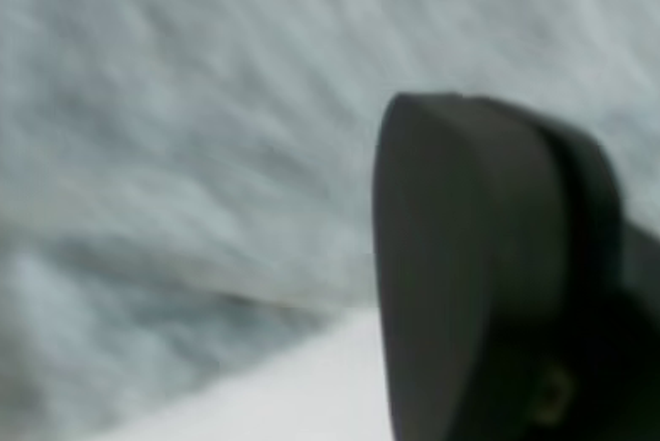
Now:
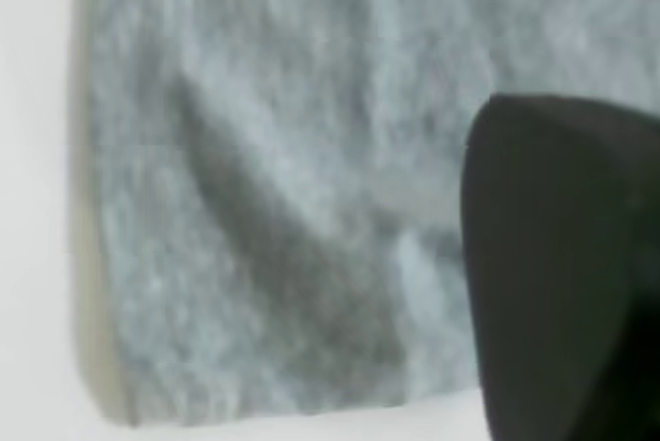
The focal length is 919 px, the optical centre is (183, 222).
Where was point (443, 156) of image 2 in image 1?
[95, 143]
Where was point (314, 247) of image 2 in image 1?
out of view
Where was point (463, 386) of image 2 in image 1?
[135, 412]
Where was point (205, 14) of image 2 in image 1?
out of view
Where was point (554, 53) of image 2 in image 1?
out of view
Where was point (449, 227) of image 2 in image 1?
[90, 229]
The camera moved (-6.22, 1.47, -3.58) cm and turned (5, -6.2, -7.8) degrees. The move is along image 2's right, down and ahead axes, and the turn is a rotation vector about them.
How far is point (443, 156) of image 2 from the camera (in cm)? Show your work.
Same point in image 1: (95, 143)
Lens distortion: small
With the camera's turn undone = (95, 143) rotated by (-5, 6.2, 7.8) degrees = (201, 219)
Shift in x = 201 − 443 = -242 px
Pixels from centre = 201 − 183 = 18 px
Depth = (focal length × move right − pixels from centre × move ahead) / shift = (919 × (-6.22) − 18 × (-3.58)) / (-242) = (-5716.18 − (-64.44)) / (-242) = -5651.74 / (-242) = 23.4 cm
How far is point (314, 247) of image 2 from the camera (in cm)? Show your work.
Same point in image 1: out of view, so can't triangulate
Depth ≈ 21.3 cm
